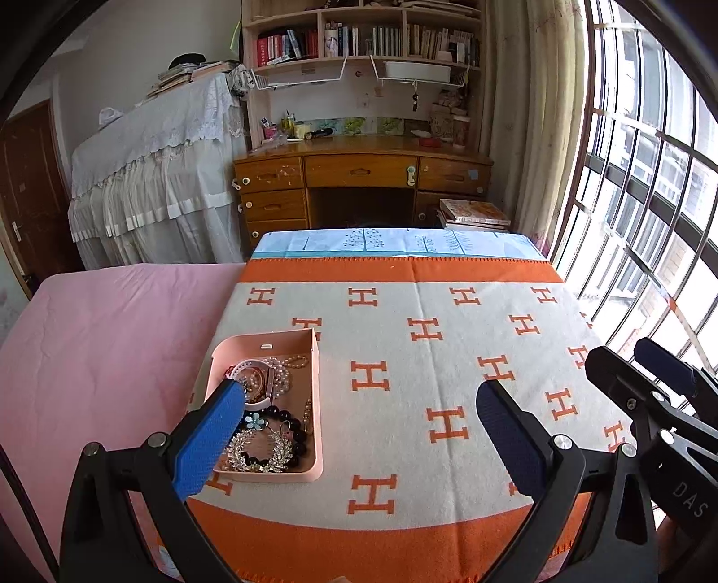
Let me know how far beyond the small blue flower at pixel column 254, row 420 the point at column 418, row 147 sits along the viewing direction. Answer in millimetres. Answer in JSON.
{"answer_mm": 826}
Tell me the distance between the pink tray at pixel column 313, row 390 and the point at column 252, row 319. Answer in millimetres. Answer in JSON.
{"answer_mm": 193}
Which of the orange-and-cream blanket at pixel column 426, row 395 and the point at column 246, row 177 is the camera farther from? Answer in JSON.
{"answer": "point at column 246, row 177"}
